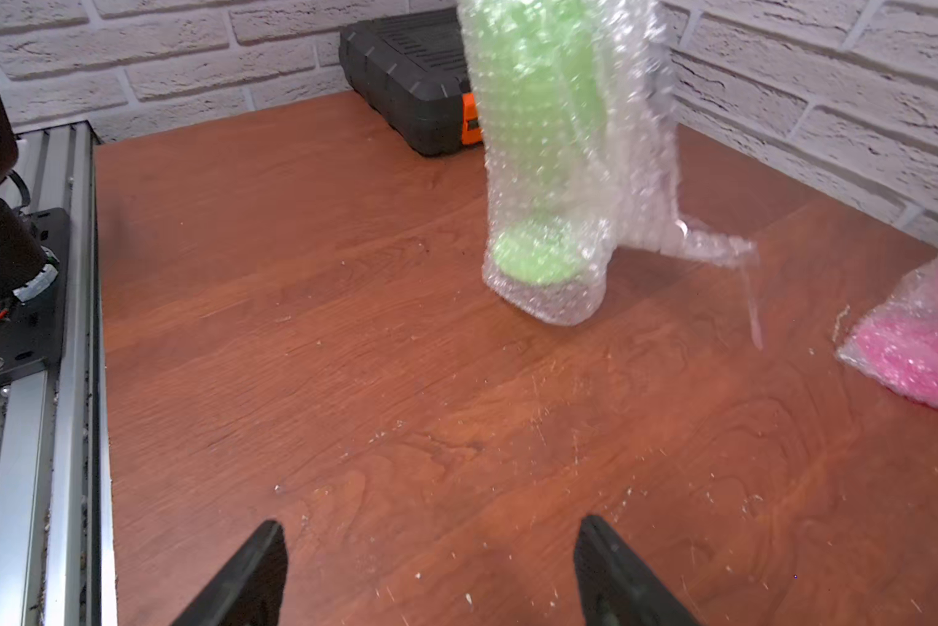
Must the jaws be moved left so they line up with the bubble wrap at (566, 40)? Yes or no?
no

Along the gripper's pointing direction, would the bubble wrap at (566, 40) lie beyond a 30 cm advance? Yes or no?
no

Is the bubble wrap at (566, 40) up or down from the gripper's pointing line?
up

